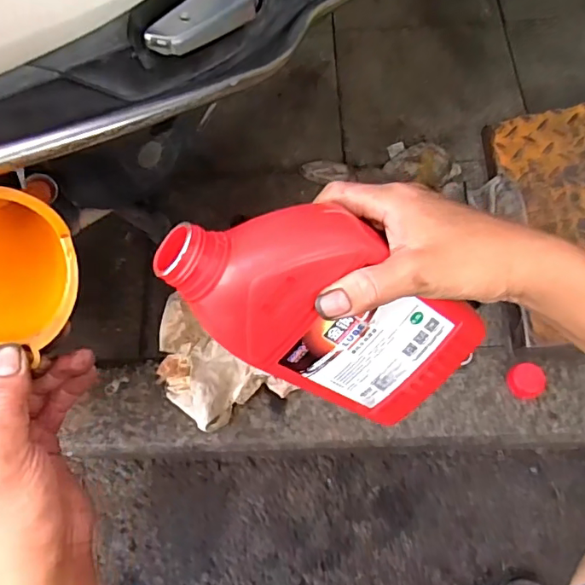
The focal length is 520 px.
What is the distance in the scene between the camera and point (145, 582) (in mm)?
645

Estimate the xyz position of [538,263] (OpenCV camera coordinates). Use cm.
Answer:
(13.7, -1.6, 29.1)

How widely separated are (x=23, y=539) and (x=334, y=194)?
0.855 ft

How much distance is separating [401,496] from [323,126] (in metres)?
0.586

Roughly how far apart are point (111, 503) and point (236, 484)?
166 millimetres

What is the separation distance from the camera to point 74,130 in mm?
336

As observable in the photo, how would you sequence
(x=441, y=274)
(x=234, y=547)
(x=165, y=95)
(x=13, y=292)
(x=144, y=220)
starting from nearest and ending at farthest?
(x=441, y=274) → (x=13, y=292) → (x=165, y=95) → (x=234, y=547) → (x=144, y=220)

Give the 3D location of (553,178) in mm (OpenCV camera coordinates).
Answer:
(364, -159, 732)

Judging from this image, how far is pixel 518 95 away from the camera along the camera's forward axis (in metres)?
0.854

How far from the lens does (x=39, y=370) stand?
30.1 centimetres

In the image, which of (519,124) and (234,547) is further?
(519,124)

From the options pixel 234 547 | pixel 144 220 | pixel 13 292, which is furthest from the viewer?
pixel 144 220

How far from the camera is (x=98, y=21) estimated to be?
32.8 cm

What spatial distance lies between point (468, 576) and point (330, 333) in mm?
475

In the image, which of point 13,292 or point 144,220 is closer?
point 13,292

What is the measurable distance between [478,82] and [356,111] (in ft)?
0.736

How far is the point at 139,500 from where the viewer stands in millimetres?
687

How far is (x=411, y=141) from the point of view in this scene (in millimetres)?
828

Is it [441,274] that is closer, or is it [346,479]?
[441,274]

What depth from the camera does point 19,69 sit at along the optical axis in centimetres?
31.0

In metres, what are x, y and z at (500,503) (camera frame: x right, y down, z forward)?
(0.263, 0.267, 0.662)

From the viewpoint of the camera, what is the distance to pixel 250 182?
82.9cm

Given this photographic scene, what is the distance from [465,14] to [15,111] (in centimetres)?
85.1
